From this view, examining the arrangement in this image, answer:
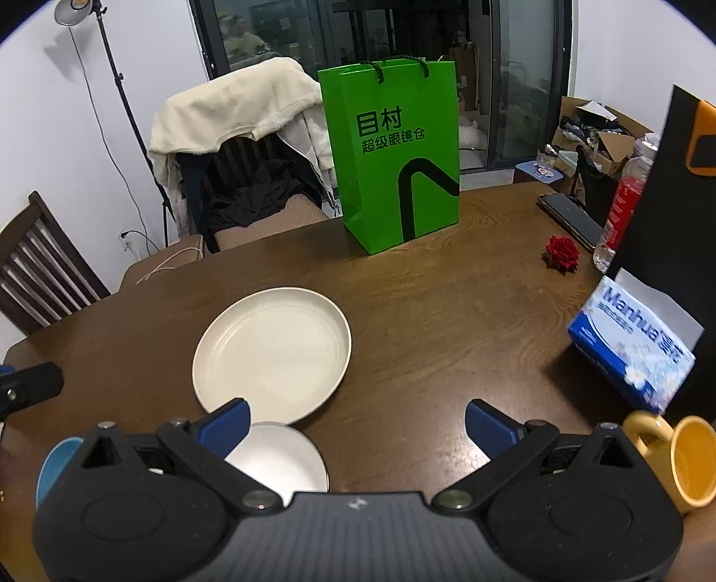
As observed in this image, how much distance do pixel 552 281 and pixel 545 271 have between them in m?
0.022

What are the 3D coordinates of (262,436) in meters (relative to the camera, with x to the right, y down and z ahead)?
(-0.091, 0.106, 0.290)

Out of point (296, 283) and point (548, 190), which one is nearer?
point (296, 283)

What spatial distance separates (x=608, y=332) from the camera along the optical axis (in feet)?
0.892

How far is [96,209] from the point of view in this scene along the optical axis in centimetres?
109.8

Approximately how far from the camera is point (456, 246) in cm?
50.4

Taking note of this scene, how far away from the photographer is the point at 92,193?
1.064 meters

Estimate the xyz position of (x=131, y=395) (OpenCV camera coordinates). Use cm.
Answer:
(-33.1, 10.4, 39.4)

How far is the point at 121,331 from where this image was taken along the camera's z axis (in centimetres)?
47.8

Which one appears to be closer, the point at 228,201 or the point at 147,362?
the point at 147,362

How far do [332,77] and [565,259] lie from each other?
0.420 m

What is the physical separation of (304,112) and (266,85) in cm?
18.0

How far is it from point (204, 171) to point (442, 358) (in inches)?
44.53

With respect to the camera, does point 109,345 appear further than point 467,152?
No

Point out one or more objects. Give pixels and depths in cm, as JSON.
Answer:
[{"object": "small white bowl", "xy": [286, 456], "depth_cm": 29.8}, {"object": "brown wooden worktop", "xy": [447, 322], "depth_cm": 41.3}, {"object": "blue tissue box", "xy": [631, 344], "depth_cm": 25.2}, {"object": "cream plate", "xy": [273, 353], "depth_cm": 40.7}, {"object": "green paper bag", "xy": [394, 161], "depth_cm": 41.7}, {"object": "red rose", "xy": [561, 253], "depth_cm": 43.5}]

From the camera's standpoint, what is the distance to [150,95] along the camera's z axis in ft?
3.508

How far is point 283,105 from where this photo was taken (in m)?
0.960

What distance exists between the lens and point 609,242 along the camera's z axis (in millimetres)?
396
